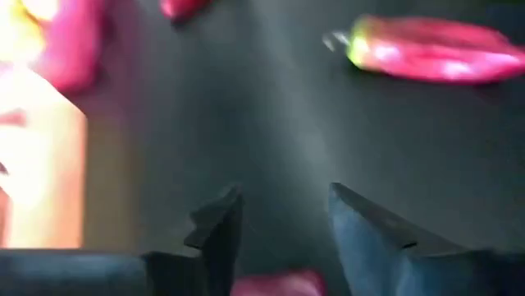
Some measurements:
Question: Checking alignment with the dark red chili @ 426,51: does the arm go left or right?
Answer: right

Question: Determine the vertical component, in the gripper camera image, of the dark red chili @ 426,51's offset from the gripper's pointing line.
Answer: 5.7 centimetres up

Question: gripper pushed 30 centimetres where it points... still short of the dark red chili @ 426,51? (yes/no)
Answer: no

